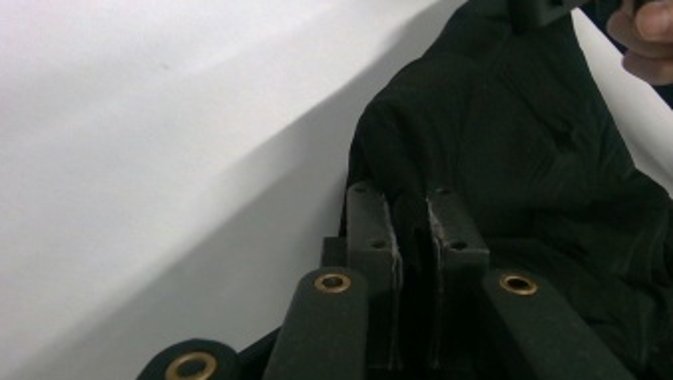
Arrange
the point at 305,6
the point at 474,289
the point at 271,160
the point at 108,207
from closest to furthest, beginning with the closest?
the point at 474,289 → the point at 108,207 → the point at 271,160 → the point at 305,6

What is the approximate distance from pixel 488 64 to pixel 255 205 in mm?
133

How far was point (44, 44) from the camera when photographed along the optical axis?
11.4cm

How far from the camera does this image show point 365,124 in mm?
136

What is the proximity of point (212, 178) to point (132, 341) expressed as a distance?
0.045 meters

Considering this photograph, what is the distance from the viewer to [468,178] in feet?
0.533

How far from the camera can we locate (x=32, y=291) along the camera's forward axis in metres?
0.089

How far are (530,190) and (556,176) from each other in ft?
0.057

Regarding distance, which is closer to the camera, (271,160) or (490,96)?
(271,160)

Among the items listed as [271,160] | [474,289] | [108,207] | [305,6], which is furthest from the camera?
[305,6]

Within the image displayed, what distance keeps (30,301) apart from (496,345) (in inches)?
3.45

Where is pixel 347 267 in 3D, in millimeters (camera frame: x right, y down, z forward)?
(2, 15, 81)

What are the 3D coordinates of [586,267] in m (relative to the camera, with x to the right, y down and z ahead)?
(0.104, 0.032, 0.173)

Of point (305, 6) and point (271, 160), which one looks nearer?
point (271, 160)

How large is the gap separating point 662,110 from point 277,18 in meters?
0.384

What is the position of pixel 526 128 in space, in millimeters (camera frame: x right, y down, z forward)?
(84, -27, 185)

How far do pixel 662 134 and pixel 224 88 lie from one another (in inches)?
14.70

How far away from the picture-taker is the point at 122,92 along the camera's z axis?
0.390ft

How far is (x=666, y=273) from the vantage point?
183mm

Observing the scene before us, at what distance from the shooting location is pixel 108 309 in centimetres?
9.5

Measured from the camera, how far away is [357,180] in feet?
0.435

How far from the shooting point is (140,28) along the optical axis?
13.1cm

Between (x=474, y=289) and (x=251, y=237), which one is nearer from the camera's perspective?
(x=474, y=289)
